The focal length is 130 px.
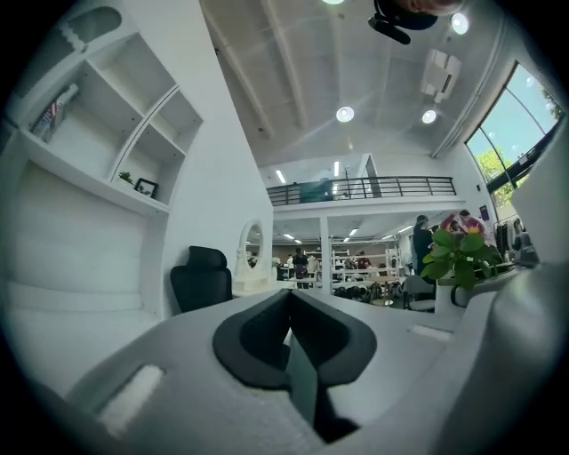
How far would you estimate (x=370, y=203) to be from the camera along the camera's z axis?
3329 millimetres

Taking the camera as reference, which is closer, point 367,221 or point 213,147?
point 213,147

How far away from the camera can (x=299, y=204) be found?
4.03m

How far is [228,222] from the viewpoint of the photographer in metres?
1.26

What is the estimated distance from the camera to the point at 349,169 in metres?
4.74

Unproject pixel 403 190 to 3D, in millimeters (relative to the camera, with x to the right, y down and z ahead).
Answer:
(3621, -1064, 3333)

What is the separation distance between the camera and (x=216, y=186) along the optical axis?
1.11 meters

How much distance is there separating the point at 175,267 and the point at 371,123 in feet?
17.57

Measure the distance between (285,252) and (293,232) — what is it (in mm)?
912

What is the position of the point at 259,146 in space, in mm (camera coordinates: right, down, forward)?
(-1016, -2934, 4532)

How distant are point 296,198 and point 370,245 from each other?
3121 mm

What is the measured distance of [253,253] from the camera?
1.98m

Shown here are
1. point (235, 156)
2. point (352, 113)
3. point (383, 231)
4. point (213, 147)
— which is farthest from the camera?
point (383, 231)

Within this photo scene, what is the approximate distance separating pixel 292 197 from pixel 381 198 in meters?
2.71

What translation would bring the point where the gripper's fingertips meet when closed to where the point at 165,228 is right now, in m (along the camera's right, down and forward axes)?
(-0.583, -0.034, 0.404)

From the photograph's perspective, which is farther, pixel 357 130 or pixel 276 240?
pixel 276 240

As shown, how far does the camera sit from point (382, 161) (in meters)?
3.90

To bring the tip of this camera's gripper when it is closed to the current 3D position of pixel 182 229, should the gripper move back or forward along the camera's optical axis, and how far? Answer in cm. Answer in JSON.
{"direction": "forward", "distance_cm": 63.7}

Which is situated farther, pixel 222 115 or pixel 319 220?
pixel 319 220

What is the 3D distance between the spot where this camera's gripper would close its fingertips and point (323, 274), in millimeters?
3753

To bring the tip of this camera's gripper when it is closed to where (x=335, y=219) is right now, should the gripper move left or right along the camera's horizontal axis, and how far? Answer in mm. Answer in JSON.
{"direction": "right", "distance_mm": 1438}

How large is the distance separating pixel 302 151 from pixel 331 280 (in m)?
4.39

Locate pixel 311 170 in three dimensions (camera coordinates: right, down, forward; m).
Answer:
(1.000, -2.182, 5.083)

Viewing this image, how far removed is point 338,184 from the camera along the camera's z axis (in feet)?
13.40

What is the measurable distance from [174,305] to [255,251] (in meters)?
1.43

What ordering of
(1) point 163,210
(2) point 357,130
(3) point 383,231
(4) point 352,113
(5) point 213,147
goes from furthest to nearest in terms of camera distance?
1. (3) point 383,231
2. (2) point 357,130
3. (4) point 352,113
4. (5) point 213,147
5. (1) point 163,210

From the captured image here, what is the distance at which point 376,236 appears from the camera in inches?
179.90
